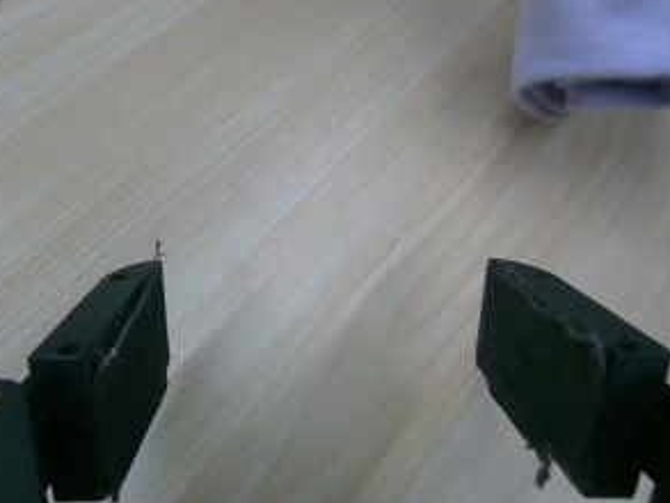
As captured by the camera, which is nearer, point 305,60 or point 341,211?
point 341,211

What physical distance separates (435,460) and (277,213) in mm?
75

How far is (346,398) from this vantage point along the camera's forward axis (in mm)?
120

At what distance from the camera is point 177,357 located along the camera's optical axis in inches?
4.65

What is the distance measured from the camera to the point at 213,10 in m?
0.176

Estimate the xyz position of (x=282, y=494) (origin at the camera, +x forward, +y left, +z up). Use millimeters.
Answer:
(108, 12, -54)

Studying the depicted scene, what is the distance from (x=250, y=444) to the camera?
11.2cm

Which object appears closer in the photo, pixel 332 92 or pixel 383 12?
pixel 332 92

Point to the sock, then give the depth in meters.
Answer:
(623, 44), 0.127 meters

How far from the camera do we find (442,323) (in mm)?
132

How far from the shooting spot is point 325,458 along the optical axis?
0.370ft

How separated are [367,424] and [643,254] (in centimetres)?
9.6

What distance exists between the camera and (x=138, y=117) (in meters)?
0.150

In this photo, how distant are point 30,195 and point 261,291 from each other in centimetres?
7.2

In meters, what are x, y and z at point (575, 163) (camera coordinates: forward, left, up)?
(0.164, -0.075, 0.028)

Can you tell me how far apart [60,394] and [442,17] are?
18.3 centimetres

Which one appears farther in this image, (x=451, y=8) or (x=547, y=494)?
(x=451, y=8)

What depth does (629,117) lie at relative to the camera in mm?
177
